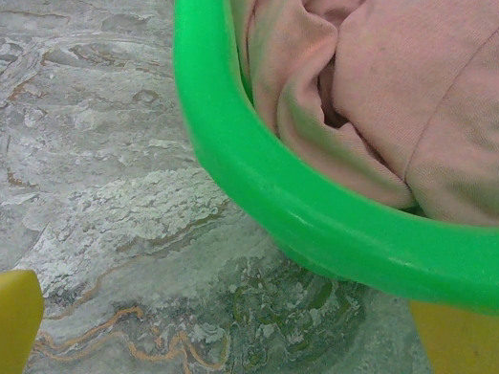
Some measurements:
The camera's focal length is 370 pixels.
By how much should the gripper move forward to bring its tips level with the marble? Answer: Roughly 9.3 centimeters ahead of the tips.
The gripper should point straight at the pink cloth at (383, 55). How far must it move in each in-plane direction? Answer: Translate 6.4 centimeters to the right and 4.1 centimeters up.
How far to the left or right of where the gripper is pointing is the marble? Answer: Just about 8.2 centimeters to the left.
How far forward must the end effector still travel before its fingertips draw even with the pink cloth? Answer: About 8.0 centimeters, forward only.
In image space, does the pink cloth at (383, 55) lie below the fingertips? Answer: No.
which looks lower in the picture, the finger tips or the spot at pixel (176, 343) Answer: The spot at pixel (176, 343) is lower in the picture.
